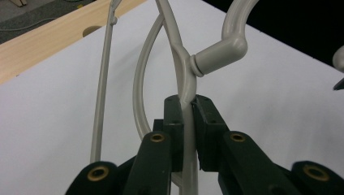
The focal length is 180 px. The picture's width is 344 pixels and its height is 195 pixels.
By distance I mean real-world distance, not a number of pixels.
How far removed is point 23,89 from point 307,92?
470mm

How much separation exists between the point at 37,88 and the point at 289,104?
0.399 metres

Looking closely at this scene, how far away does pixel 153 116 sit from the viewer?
0.251 metres

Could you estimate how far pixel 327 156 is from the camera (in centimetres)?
26.4

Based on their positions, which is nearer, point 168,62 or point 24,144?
point 24,144

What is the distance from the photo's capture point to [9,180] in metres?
0.185

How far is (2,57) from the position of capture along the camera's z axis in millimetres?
284

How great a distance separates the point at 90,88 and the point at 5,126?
0.348 feet

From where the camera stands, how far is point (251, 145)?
6.2 cm

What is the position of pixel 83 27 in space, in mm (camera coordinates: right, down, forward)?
(-177, -141, 351)

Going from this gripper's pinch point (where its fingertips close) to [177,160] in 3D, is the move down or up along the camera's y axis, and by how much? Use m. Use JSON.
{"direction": "down", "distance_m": 0.019}

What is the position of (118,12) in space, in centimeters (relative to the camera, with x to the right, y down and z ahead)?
(-11.7, -18.6, 38.4)

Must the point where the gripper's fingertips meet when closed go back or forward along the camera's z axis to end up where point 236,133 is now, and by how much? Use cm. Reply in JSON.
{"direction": "back", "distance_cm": 4.4}

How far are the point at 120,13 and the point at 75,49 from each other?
145mm

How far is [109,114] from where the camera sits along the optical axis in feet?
0.796

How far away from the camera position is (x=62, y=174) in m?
0.195

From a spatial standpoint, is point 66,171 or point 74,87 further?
point 74,87

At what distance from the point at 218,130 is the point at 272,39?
420mm

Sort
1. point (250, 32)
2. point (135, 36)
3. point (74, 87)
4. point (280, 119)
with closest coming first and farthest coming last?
1. point (74, 87)
2. point (280, 119)
3. point (135, 36)
4. point (250, 32)

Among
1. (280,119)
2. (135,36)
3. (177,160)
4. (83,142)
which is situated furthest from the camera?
(135,36)

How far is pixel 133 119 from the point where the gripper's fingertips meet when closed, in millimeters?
147

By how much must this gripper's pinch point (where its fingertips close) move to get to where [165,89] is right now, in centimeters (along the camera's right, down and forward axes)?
(-1.9, -2.0, 16.6)

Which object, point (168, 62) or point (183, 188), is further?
point (168, 62)

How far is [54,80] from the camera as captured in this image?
0.256m

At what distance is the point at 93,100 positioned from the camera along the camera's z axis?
249mm

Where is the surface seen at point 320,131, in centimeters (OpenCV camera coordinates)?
(24.4, 5.6, 28.7)

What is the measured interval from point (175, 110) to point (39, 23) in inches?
61.88
